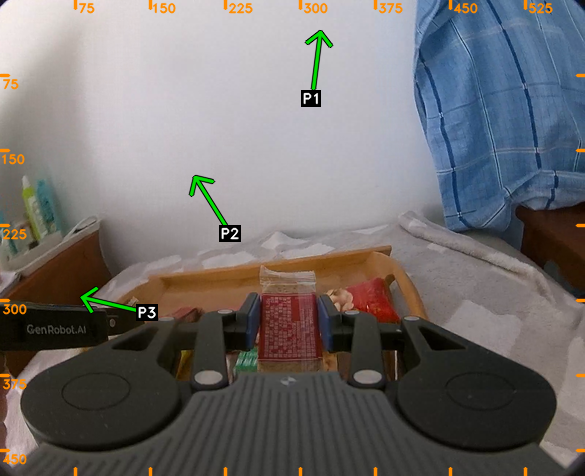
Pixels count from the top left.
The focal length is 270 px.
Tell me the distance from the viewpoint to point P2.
~56 centimetres
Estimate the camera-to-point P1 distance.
~43 centimetres
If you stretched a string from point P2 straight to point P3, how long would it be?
~41 centimetres
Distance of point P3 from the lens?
~50 centimetres
